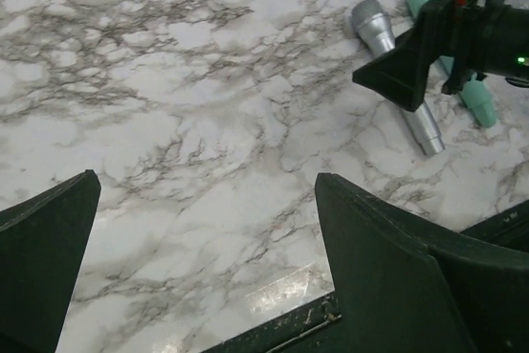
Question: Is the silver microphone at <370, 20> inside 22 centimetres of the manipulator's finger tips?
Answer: No

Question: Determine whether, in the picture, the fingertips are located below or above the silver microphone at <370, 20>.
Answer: Below

